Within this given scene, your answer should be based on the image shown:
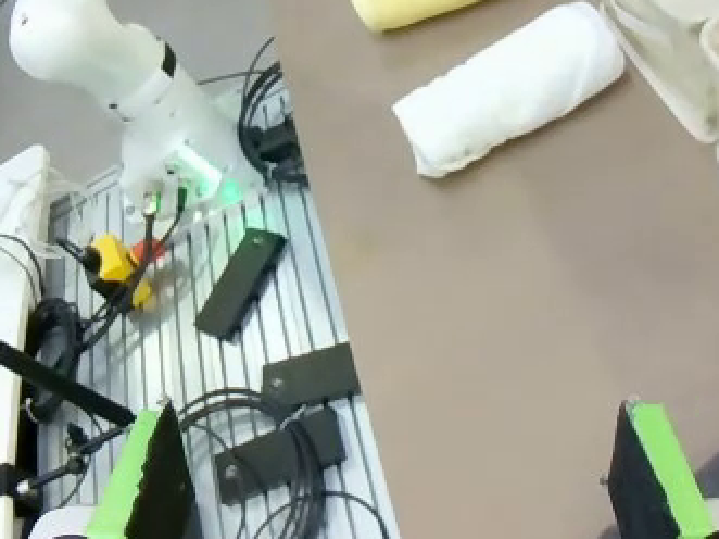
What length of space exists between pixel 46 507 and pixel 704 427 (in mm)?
784

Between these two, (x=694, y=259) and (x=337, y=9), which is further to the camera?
(x=337, y=9)

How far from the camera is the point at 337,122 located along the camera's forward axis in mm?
842

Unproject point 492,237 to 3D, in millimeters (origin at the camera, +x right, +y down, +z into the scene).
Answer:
(115, -27, 677)

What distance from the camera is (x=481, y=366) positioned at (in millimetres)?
621

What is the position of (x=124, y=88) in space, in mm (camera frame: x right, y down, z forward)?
(-297, -224, 944)

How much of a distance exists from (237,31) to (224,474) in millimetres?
2114

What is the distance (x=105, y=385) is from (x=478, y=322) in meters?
0.587

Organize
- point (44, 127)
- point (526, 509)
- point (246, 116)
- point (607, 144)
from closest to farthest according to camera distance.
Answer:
point (526, 509) < point (607, 144) < point (246, 116) < point (44, 127)

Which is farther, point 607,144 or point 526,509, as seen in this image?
point 607,144

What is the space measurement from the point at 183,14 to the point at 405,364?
2598mm

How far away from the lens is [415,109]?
690mm

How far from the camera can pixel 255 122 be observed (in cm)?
110.2

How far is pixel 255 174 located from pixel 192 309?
0.665 ft

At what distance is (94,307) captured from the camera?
1.089m

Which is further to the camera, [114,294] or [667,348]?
[114,294]

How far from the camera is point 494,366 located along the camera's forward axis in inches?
24.25

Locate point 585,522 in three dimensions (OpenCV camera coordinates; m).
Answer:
(0.157, 0.180, 0.521)

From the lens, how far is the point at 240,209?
1.058 meters

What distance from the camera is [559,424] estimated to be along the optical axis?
567mm

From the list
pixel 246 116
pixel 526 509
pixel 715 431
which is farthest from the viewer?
pixel 246 116

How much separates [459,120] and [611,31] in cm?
16.0

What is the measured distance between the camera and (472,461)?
0.584 m
